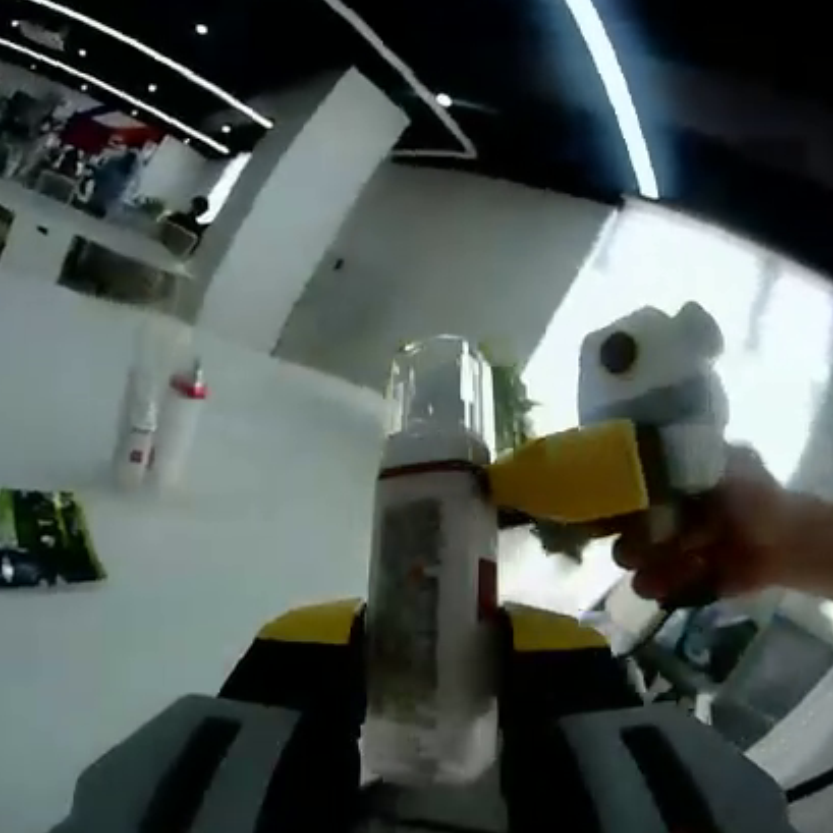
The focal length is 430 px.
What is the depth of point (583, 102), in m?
2.122
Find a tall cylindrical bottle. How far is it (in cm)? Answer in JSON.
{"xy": [430, 609], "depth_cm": 8.9}
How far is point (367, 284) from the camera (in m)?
3.349
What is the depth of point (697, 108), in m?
1.589
